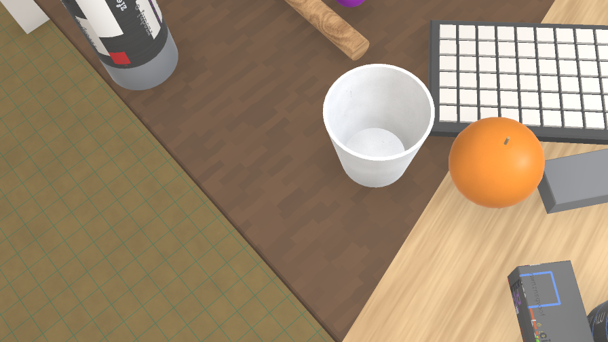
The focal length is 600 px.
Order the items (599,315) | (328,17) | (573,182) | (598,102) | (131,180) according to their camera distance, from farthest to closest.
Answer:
(131,180) → (328,17) → (598,102) → (573,182) → (599,315)

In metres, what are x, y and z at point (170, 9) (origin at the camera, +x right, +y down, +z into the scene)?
(-0.148, -0.179, 0.662)

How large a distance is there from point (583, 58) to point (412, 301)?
29.2 centimetres

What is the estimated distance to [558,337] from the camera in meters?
0.46

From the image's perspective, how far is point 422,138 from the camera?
477 millimetres

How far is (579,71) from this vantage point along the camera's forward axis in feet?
1.89

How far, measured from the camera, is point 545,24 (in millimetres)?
602

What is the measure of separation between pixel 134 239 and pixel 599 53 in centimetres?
108.3

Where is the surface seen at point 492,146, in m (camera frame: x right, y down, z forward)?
(0.153, -0.020, 0.485)

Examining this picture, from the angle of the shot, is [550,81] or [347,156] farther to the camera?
[550,81]

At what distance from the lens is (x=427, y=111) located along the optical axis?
0.50 m

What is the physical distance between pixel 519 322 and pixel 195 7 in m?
0.46

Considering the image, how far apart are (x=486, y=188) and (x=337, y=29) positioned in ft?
0.75

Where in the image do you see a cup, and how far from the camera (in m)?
(377, 121), 0.570 m

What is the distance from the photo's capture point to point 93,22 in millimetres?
520

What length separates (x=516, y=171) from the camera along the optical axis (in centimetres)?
48.0

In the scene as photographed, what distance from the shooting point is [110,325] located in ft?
4.27

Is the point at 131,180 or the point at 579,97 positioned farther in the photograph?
the point at 131,180
